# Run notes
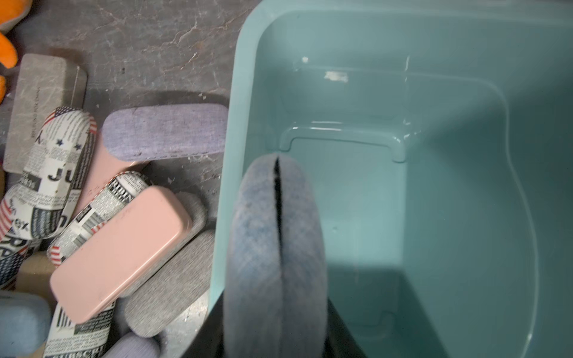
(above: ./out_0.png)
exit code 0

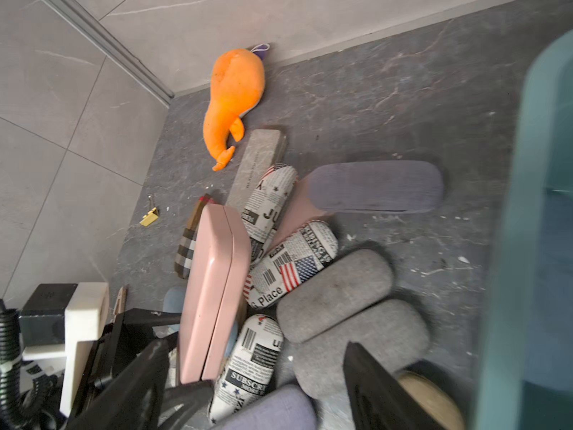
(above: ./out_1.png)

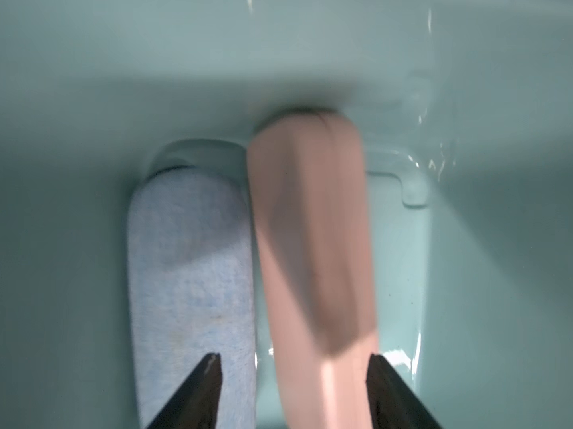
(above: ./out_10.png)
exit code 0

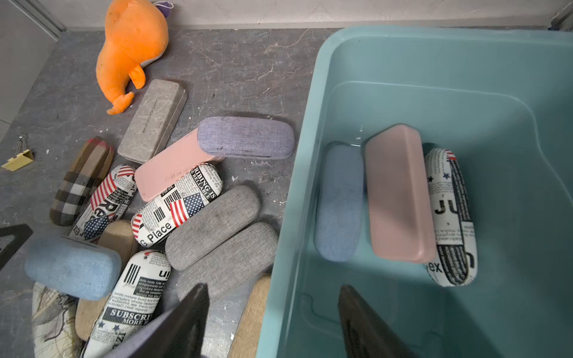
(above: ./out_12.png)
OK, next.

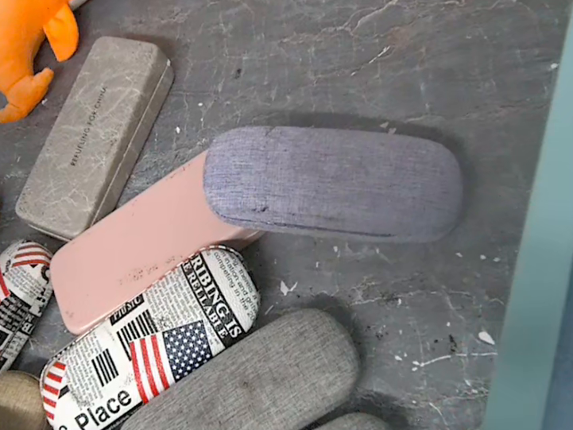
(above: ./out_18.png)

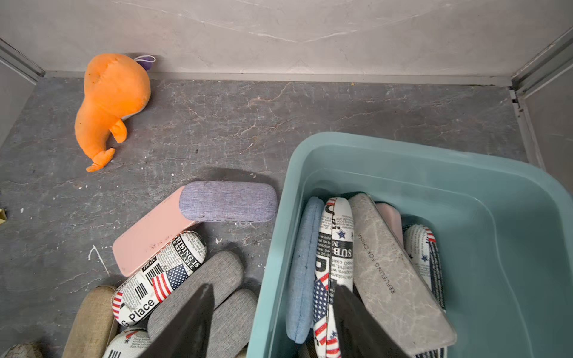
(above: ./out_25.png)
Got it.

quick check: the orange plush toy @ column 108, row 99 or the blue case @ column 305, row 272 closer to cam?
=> the blue case
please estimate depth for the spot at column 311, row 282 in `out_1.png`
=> 328 millimetres
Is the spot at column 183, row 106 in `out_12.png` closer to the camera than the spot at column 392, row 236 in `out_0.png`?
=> no
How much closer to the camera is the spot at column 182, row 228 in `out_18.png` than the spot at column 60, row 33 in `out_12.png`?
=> 216 millimetres
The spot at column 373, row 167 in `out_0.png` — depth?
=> 280 millimetres
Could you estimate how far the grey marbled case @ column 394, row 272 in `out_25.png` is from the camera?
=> 222 millimetres
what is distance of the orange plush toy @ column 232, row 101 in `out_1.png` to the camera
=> 476 millimetres
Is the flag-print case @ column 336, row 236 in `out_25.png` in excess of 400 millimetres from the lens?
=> no
